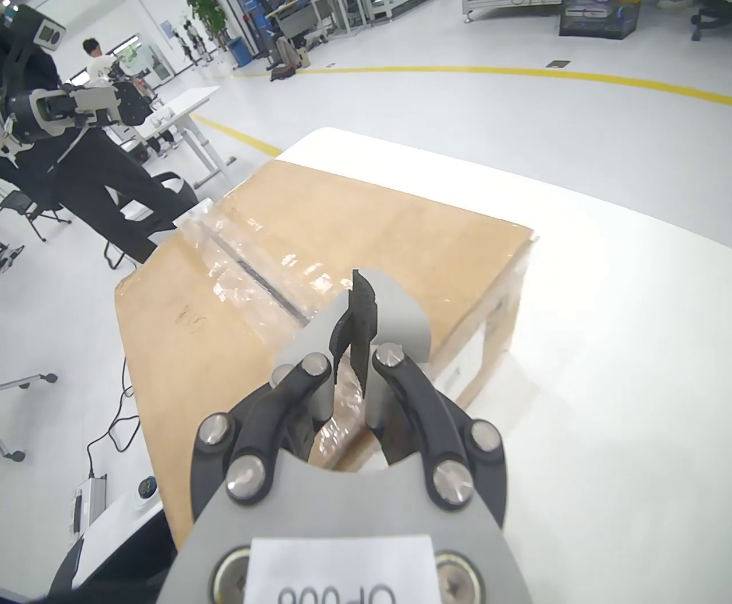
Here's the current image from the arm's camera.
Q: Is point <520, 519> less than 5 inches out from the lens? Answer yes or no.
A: No
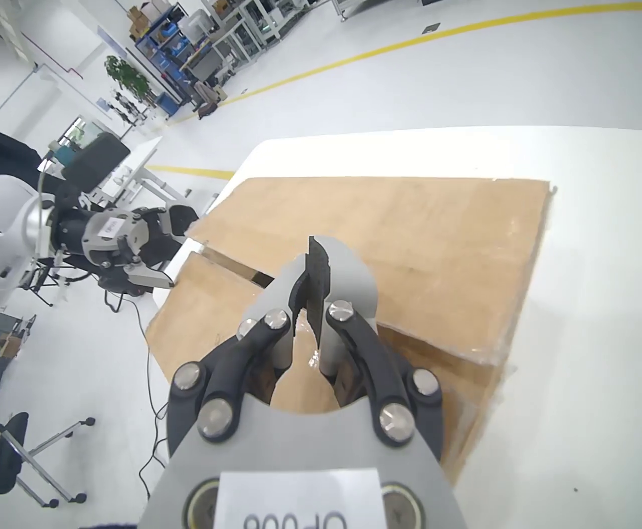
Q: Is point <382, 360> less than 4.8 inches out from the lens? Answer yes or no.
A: Yes
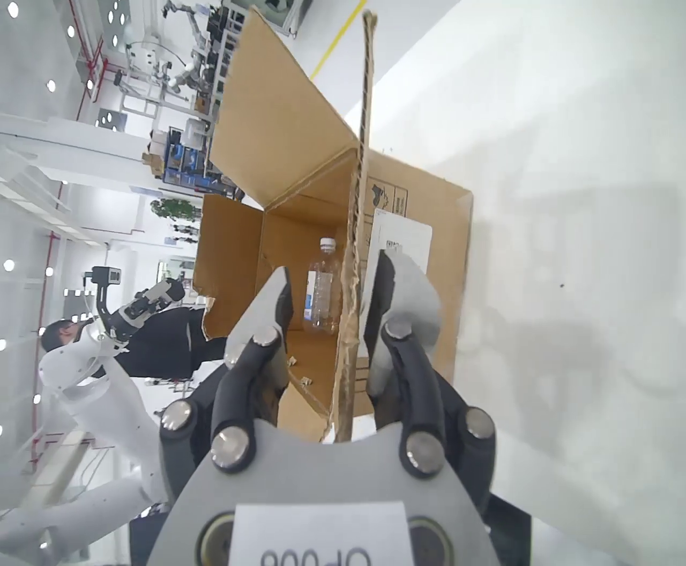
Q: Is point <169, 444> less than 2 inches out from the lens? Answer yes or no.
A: No
